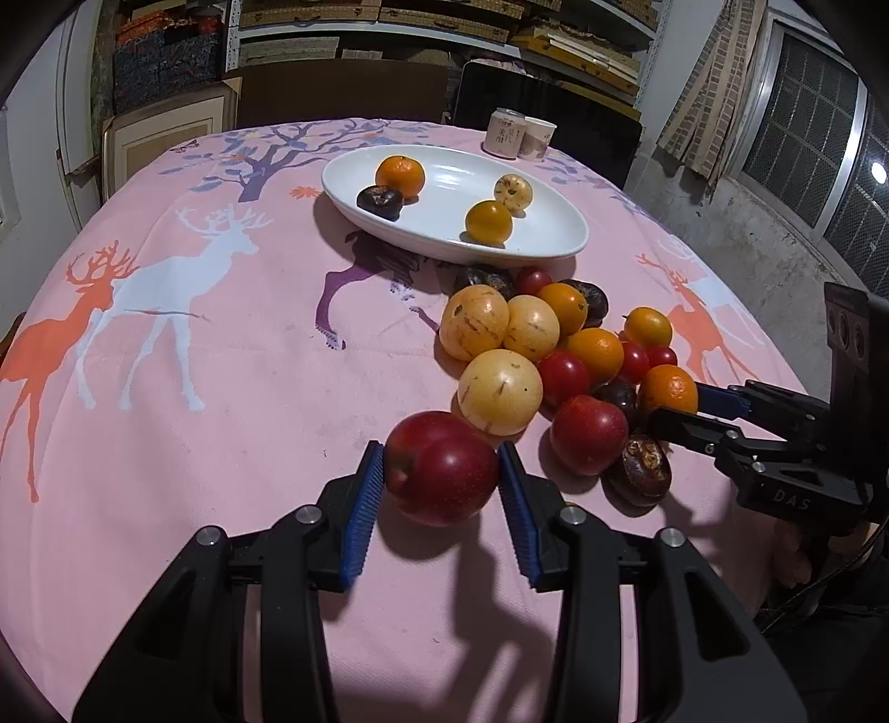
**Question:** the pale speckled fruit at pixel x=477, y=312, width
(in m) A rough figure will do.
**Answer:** 0.04 m

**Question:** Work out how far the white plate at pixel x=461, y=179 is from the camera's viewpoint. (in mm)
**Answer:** 367 mm

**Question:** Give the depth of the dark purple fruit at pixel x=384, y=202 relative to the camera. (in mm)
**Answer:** 251 mm

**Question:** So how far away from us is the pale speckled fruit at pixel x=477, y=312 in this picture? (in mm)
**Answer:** 170 mm

